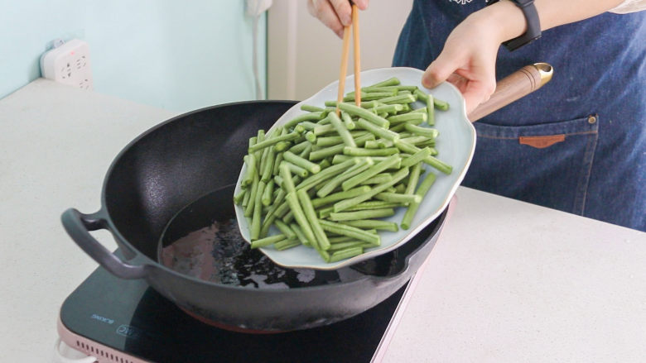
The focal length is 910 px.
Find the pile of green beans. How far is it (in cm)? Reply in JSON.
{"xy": [343, 170], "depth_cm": 86.9}
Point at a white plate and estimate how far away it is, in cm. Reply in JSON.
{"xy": [437, 194], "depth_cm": 84.2}
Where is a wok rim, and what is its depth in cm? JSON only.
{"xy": [236, 288], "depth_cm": 71.7}
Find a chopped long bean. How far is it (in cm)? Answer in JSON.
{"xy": [361, 214], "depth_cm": 84.9}
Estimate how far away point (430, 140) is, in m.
0.901
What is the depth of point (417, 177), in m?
0.865
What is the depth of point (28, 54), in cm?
118.1
